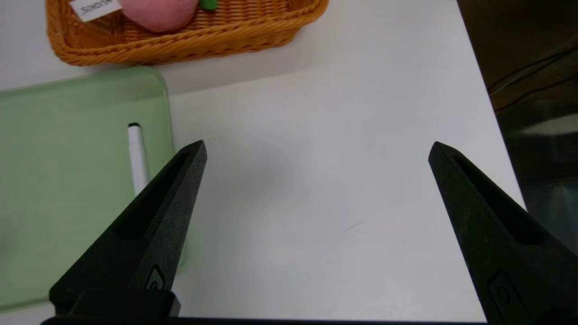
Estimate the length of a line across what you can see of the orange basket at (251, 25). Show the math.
Actual size ≈ 26.7 cm
Edges: (47, 32), (296, 32)
Size in pixels = 296 - 47 = 249 px
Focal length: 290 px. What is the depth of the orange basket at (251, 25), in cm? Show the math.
Distance = focal length · actual size / size in pixels = 290 · 26.7 / 249 = 31.1 cm
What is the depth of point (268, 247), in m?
0.34
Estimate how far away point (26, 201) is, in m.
0.35
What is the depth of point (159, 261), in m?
0.08
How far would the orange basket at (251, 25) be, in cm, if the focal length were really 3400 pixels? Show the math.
Distance = focal length · actual size / size in pixels = 3400 · 26.7 / 249 = 364.6 cm
